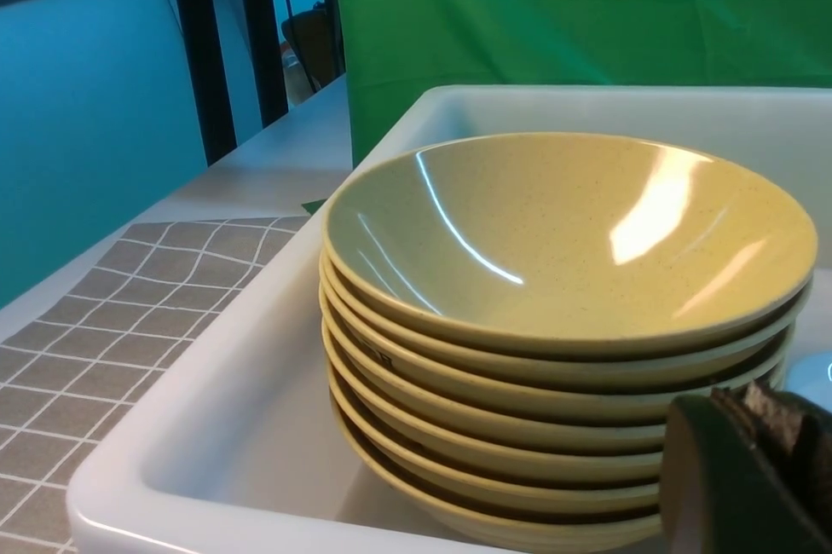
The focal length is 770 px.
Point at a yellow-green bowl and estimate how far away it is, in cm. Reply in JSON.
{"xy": [561, 245], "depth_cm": 44.9}
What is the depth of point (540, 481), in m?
0.298
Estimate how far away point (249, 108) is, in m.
1.533
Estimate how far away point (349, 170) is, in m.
0.953
